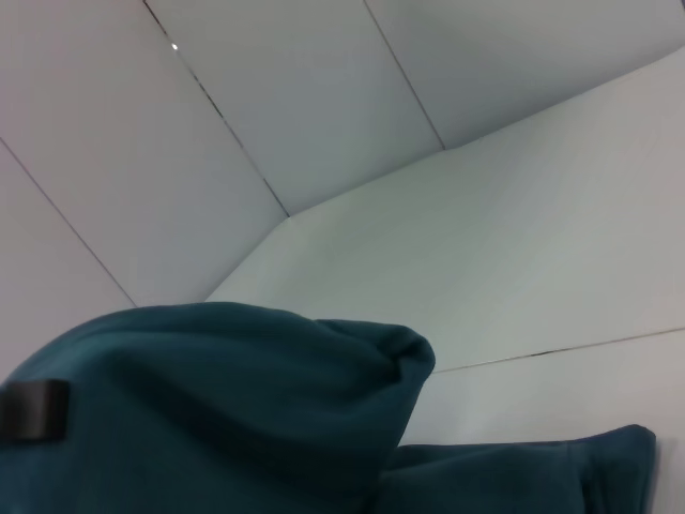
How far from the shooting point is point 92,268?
98.8 centimetres

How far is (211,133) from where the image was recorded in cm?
121.5

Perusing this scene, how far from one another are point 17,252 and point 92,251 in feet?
0.36

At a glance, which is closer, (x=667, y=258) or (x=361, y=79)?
(x=667, y=258)

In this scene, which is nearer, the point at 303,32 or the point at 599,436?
the point at 599,436

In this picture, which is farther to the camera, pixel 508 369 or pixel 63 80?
pixel 63 80

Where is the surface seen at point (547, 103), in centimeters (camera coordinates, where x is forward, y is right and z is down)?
(97.1, 29.6, -23.4)

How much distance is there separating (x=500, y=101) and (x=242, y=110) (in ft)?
1.58

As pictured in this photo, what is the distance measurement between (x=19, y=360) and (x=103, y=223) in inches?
9.45

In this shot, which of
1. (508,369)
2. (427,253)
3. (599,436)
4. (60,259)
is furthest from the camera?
(60,259)

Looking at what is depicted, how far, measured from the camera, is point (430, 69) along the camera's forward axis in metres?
1.02

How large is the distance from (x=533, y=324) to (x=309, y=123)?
2.521 ft

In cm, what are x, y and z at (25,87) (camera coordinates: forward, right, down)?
(95.3, -47.0, -25.2)

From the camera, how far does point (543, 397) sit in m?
0.42

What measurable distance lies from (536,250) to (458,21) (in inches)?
19.70

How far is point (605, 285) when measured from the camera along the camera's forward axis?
0.49 m

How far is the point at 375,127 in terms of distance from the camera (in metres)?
1.12

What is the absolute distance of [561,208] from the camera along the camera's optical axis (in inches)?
25.47

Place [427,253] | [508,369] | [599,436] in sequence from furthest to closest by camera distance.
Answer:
1. [427,253]
2. [508,369]
3. [599,436]

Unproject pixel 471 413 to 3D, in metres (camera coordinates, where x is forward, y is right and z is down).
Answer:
(0.445, 0.084, 0.105)

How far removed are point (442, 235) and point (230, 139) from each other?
62.2 centimetres

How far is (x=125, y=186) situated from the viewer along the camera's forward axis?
105.4cm

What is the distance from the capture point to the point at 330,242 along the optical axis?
3.298ft
